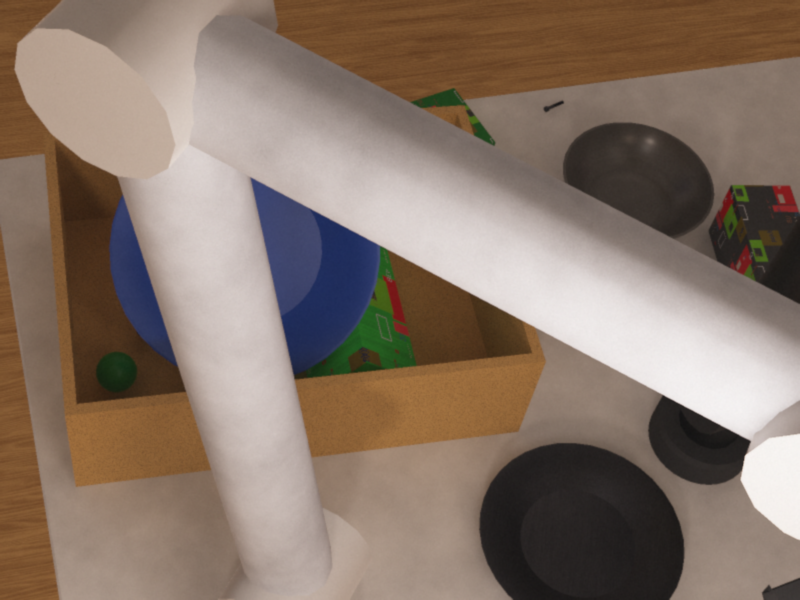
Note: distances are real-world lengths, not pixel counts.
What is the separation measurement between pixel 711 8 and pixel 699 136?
145.4 centimetres

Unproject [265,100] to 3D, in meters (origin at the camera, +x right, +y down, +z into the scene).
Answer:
(-0.058, -0.085, 0.570)

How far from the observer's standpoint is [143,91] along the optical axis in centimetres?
55.7

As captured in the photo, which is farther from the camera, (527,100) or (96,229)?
(527,100)

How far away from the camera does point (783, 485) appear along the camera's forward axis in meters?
0.57

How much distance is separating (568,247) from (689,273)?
53mm

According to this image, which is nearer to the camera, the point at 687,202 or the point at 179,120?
the point at 179,120

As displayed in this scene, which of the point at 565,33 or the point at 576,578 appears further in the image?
the point at 565,33

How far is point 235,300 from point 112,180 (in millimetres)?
613

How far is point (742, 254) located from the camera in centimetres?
131.8

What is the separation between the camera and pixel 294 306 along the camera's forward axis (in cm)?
116.5

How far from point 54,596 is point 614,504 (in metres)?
1.01

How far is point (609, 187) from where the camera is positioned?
1.42m

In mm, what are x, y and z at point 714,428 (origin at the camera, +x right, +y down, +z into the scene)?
(269, 110, 1139)

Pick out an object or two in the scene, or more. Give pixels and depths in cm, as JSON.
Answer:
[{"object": "ball", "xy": [116, 372], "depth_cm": 117.2}, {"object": "bowl", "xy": [642, 175], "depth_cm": 143.2}]

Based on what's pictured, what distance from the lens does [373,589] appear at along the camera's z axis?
1.12m

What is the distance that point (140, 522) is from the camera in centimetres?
113.2

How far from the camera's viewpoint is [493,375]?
113.6 cm
